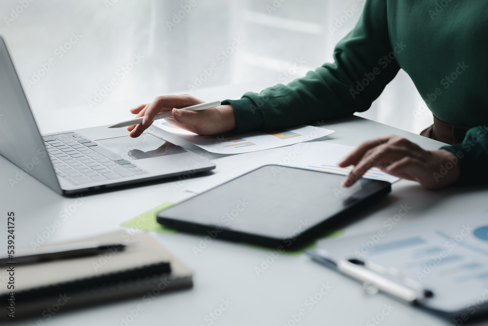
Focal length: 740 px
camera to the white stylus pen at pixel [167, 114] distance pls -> 1.062 metres
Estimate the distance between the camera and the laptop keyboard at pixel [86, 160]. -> 0.963 metres
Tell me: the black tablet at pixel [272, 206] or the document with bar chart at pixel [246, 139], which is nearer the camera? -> the black tablet
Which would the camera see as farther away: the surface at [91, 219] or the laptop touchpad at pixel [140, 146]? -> the laptop touchpad at pixel [140, 146]
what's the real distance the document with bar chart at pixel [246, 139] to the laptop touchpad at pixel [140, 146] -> 0.160 metres
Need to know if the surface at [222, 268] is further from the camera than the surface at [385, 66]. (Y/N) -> N
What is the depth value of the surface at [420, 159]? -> 0.883 metres
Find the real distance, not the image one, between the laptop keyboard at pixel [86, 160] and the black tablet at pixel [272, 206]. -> 0.288 metres
